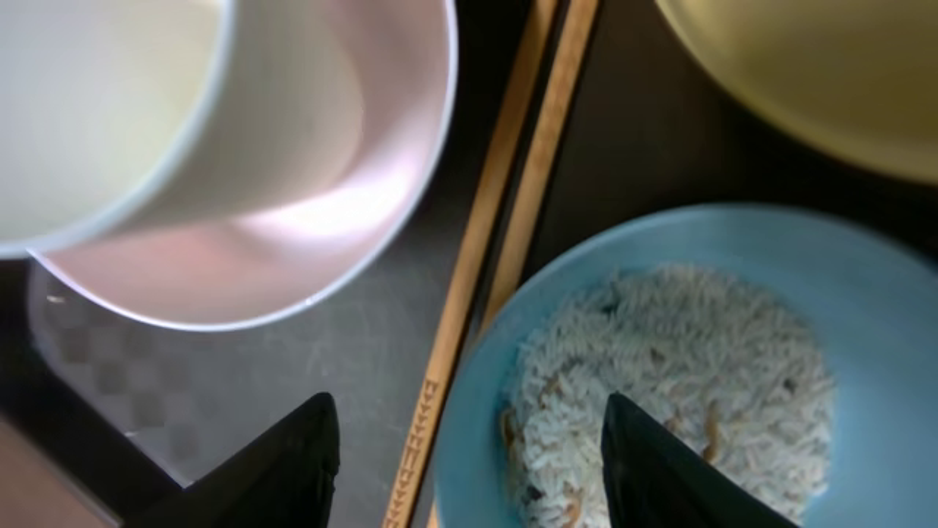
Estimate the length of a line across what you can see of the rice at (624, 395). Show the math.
Real size: about 9.2 cm
Edge pixels: (507, 398), (831, 392)
Apparent size = sqrt((831 - 507)^2 + (398 - 392)^2) = 324 px
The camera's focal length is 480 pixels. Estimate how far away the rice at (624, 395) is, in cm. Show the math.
Distance from the camera = focal length * real size / apparent size = 480 * 9.2 / 324 = 13.6 cm
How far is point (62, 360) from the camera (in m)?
0.169
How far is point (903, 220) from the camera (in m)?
0.136
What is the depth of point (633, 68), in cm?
14.0
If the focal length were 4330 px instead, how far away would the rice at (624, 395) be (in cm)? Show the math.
Distance from the camera = focal length * real size / apparent size = 4330 * 9.2 / 324 = 123.0 cm
